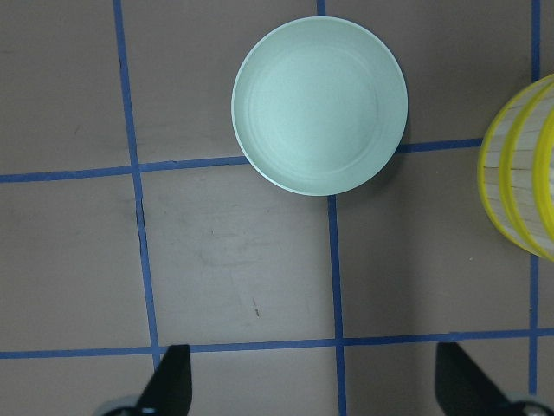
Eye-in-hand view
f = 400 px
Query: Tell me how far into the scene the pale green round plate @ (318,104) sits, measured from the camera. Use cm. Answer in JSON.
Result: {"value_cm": 48}
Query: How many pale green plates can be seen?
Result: There is one pale green plate.
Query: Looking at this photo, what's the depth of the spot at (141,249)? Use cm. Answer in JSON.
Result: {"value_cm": 51}
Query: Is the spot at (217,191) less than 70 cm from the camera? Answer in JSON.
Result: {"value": true}
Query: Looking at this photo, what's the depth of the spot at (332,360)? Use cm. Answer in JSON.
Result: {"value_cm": 52}
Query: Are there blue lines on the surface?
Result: Yes, there are.
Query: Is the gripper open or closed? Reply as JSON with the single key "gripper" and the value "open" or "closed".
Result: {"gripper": "open"}
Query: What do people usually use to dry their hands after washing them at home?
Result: A towel.
